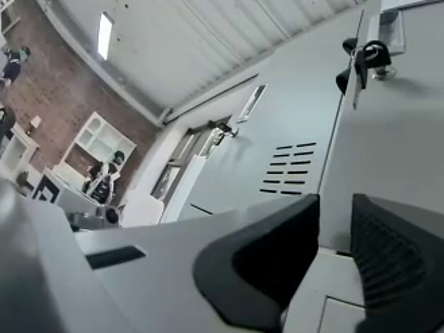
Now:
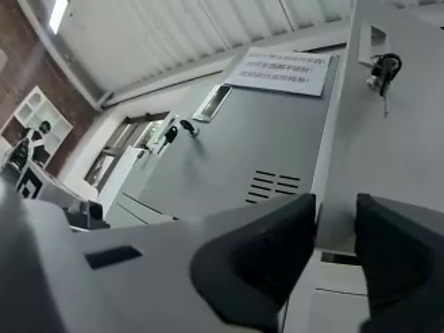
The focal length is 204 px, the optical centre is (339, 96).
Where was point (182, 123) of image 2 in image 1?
[223, 125]
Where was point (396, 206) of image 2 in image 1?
on the gripper
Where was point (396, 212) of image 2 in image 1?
on the gripper
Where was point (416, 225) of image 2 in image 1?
on the gripper
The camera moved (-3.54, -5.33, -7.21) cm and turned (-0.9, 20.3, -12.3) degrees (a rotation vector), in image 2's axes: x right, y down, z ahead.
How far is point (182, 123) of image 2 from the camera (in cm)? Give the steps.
In image 1: (223, 125)
Lens distortion: too large to triangulate
Estimated depth ≈ 29.6 cm
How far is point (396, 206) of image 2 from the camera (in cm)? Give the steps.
In image 1: it moves with the camera, so can't triangulate
Estimated depth ≈ 8.8 cm
